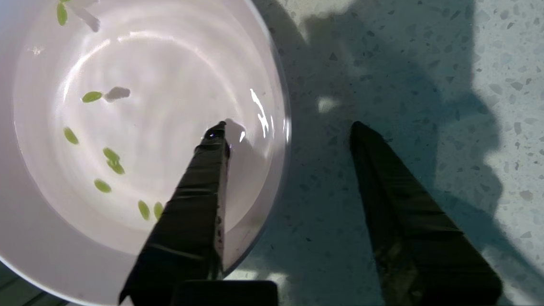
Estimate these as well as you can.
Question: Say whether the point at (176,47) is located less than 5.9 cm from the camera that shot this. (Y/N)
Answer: N.

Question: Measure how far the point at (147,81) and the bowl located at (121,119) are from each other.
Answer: 2 cm.

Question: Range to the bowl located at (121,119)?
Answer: 15 cm.

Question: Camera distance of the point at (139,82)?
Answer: 15 cm.

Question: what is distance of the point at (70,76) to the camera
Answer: 15 cm.

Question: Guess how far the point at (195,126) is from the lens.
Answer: 15 cm.

